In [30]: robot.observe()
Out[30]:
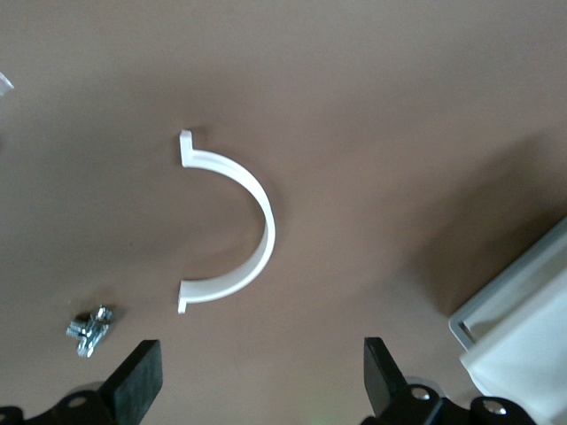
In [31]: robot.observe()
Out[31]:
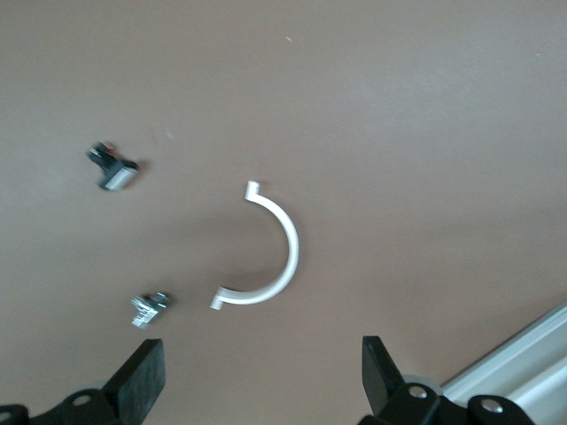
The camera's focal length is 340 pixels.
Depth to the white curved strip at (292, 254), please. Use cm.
48.5 cm
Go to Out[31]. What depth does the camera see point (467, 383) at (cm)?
50.1 cm
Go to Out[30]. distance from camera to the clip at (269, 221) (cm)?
34.3 cm
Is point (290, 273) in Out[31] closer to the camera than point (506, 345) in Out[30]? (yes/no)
no
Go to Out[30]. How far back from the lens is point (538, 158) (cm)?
38.1 cm
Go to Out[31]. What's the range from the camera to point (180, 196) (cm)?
49.4 cm
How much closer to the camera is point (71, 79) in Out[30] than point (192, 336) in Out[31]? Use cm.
25.9 cm
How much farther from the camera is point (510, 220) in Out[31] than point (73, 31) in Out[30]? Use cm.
22.2 cm
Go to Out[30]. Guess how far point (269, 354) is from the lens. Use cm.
45.7 cm
